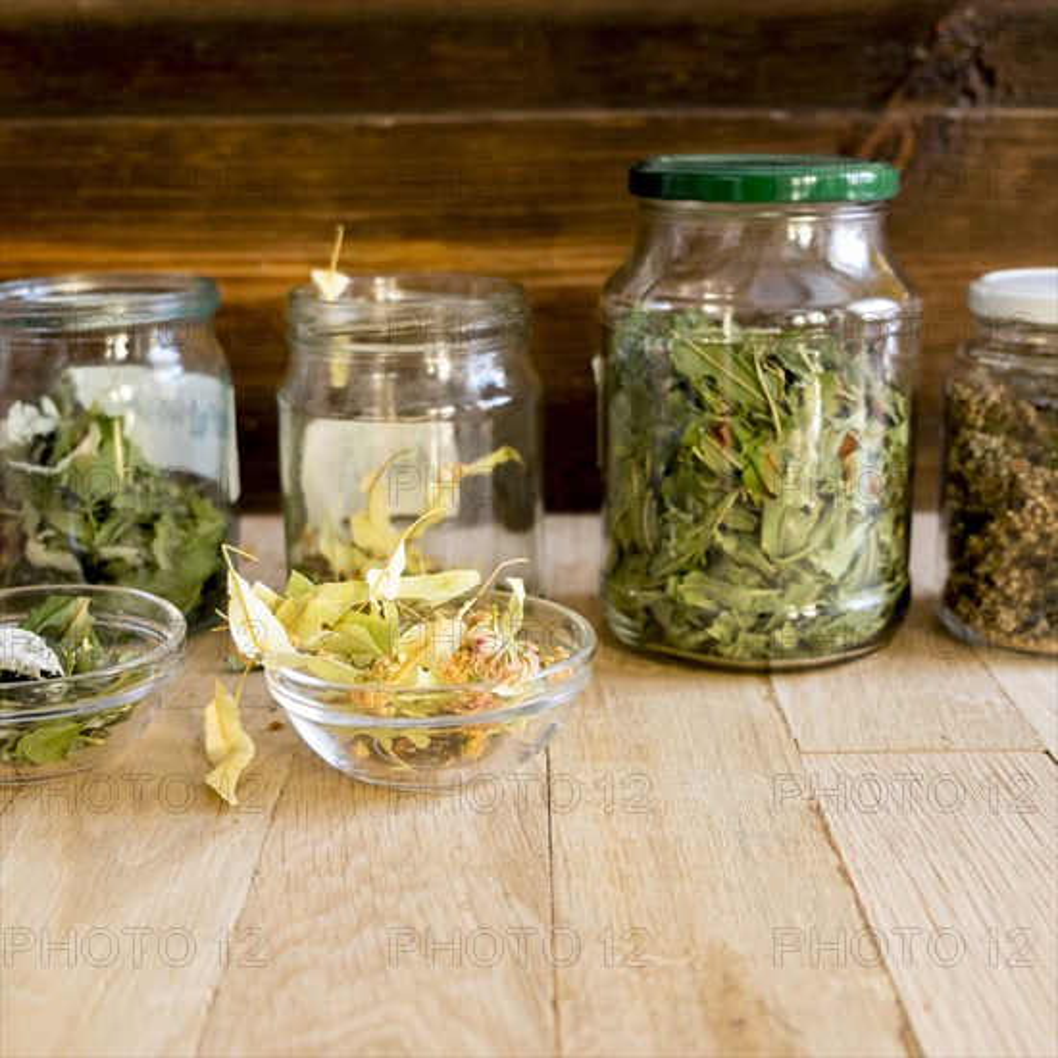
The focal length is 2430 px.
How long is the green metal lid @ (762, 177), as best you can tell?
Roughly 0.081 metres.
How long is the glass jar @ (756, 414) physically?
Roughly 0.158 metres.
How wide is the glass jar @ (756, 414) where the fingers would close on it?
Roughly 0.096 metres.
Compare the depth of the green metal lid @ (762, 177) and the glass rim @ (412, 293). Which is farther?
The glass rim.
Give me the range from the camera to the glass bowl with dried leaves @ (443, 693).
Roughly 0.670 metres.
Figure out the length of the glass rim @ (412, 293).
Roughly 0.080 metres.
